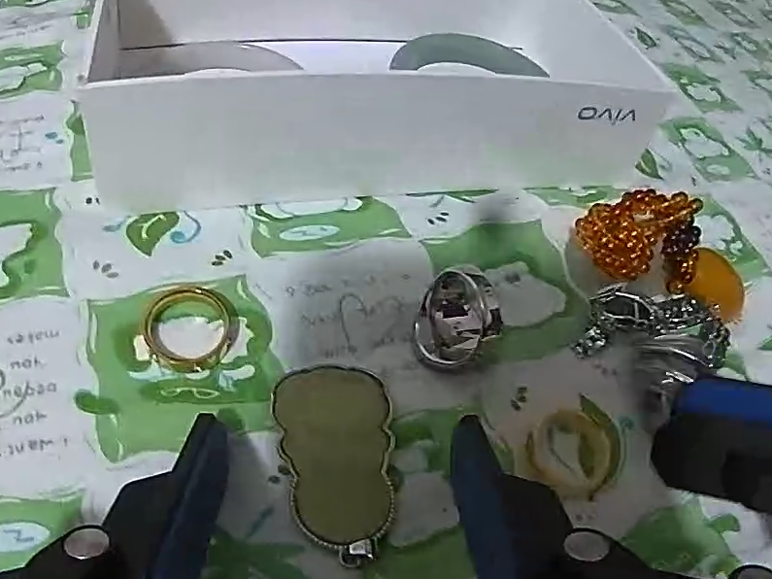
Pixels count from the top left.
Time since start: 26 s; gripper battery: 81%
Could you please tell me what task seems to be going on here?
Sorting or picking up jewellery

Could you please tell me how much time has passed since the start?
26 seconds

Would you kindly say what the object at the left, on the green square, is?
A gold-coloured ring

For the thing at x=335, y=461, is its width over 1.8 inches? Return a boolean.
false

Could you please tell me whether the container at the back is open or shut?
It is open at the top.

